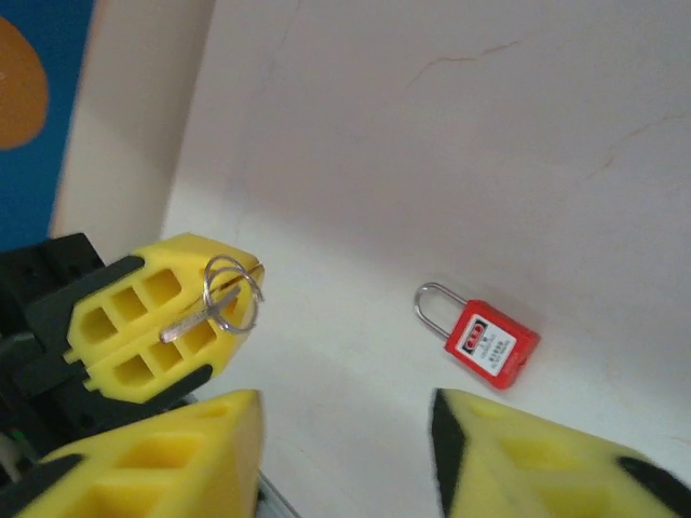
Operator: How far left or right of the fingertips is the padlock, in centimetres?
Robot: 8.6 cm to the right
Operator: What is the remaining forward travel for the fingers to reach the padlock, in centimetres?
Robot: 14.2 cm
